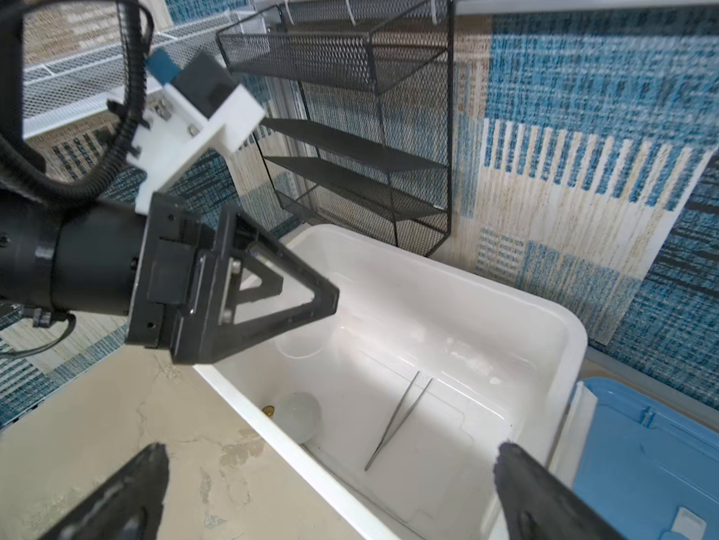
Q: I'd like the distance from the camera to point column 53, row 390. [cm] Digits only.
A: 58.8
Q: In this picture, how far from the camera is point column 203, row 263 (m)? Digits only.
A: 0.134
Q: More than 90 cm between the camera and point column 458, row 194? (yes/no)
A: No.
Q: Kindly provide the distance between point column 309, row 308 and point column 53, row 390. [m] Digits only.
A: 0.714
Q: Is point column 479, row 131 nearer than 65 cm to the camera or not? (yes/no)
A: Yes.
